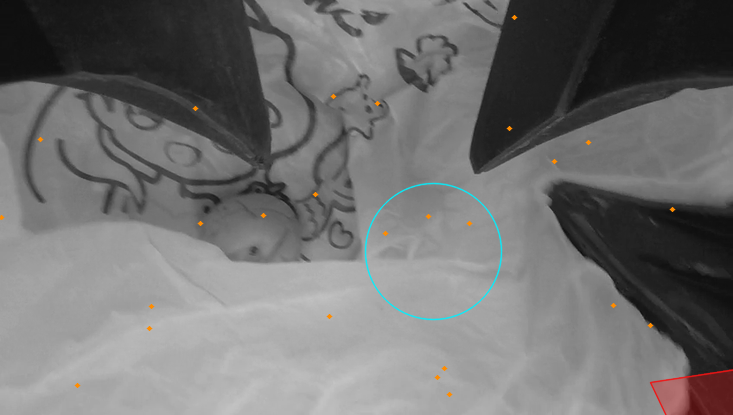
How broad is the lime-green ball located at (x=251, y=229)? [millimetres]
59 millimetres or so.
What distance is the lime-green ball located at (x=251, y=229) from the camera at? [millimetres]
Roughly 217 millimetres from the viewpoint.
